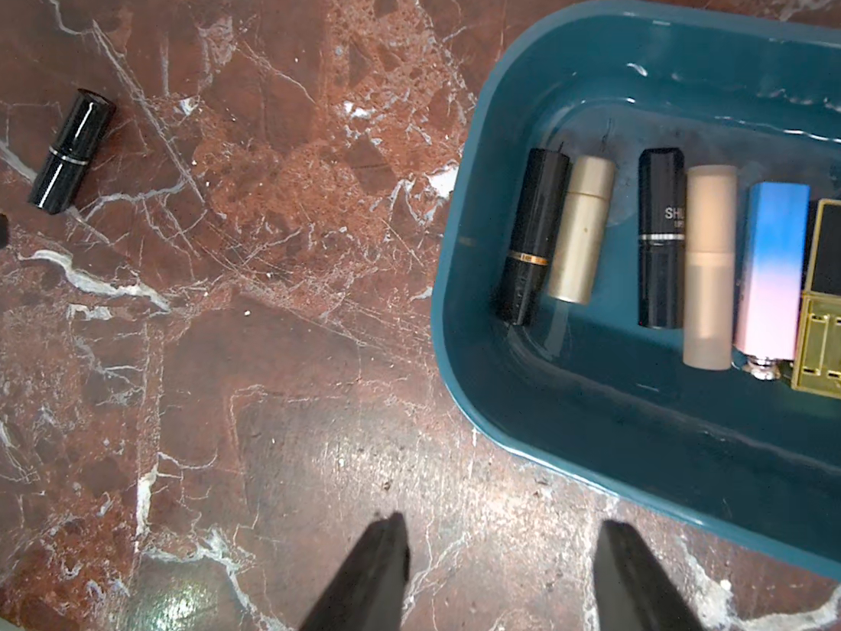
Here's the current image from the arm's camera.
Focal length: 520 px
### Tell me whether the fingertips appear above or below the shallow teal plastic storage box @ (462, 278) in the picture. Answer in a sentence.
In the picture, the fingertips are below the shallow teal plastic storage box @ (462, 278).

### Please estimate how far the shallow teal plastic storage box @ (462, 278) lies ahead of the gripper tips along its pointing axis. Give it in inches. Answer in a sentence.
I'd say 5.0 inches.

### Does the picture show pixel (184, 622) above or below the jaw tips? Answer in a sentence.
In the picture, pixel (184, 622) is below the jaw tips.

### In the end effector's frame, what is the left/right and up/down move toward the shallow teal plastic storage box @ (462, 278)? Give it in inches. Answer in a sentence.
You'd move 0.6 inches to the left and 0.8 inches down.

